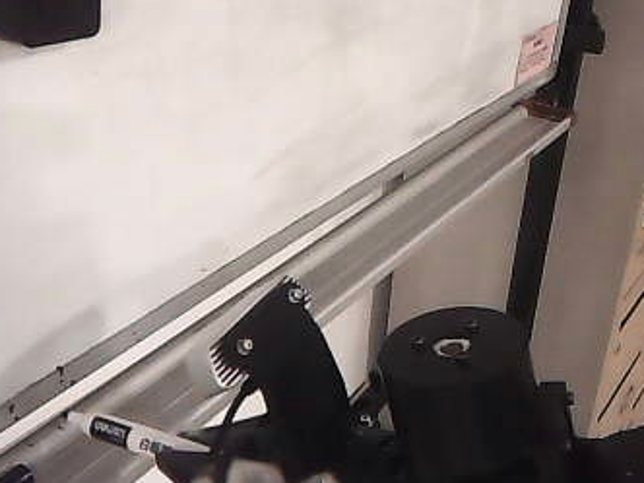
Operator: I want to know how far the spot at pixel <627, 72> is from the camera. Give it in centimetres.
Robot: 116.3 centimeters
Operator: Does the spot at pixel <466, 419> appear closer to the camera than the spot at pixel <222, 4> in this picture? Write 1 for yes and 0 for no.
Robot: 1
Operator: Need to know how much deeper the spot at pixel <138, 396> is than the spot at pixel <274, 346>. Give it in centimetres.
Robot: 18.0 centimeters
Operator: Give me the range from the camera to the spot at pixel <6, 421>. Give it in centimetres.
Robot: 52.0 centimeters
